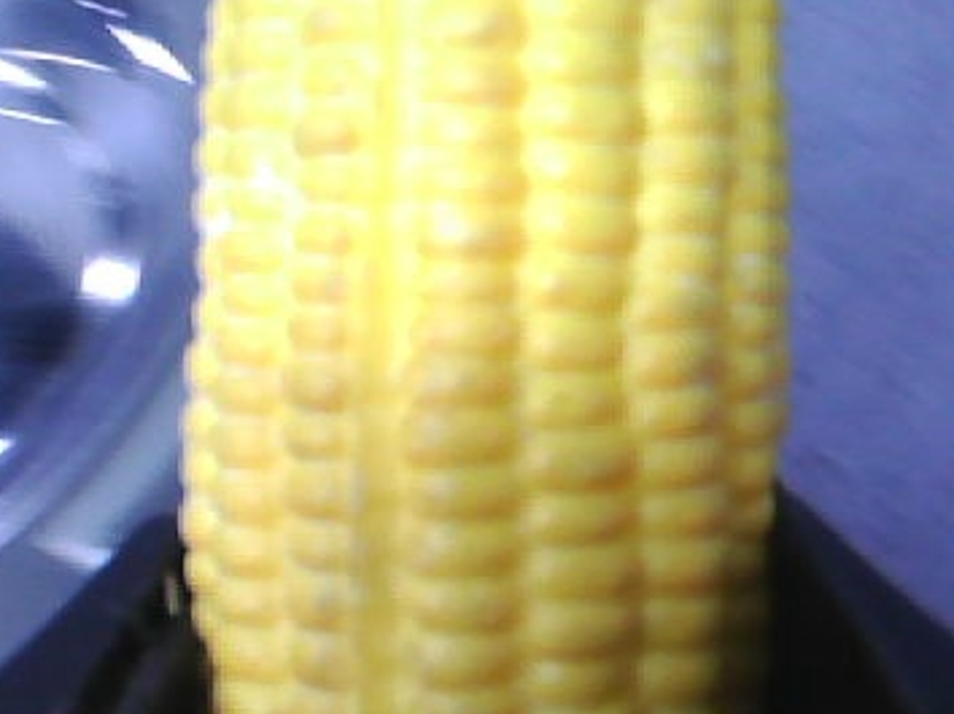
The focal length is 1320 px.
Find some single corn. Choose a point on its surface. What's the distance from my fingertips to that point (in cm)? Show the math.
Where the fingertips would meet: pixel (480, 607), depth ≈ 11.7 cm
Single corn: pixel (483, 305), depth ≈ 8.4 cm
Forward = object depth - fingertip depth = 8.4 - 11.7 = -3.3 cm
Right of the fingertips ≈ -0.1 cm
Down from the fingertips ≈ -2.8 cm
Straight-line distance = √(forward² + right² + down²) = √((-3.3)² + (-0.1)² + (-2.8)²) = 4.3 cm
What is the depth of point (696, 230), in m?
0.09
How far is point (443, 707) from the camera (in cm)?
8.2
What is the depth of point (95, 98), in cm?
35.3
